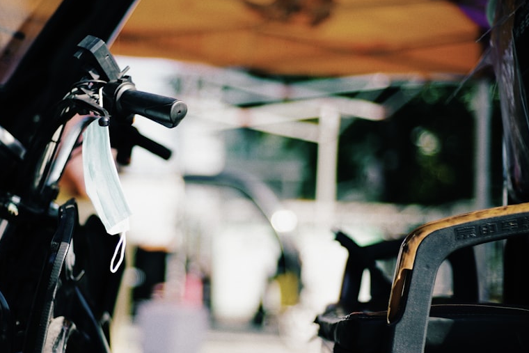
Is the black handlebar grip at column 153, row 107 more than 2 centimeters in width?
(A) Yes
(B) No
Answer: A
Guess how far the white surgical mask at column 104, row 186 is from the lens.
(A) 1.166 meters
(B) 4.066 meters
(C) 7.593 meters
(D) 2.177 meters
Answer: A
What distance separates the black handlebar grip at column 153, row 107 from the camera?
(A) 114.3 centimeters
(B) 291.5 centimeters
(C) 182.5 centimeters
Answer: A
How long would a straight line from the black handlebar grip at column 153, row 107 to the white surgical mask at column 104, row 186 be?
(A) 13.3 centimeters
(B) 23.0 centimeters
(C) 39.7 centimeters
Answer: A
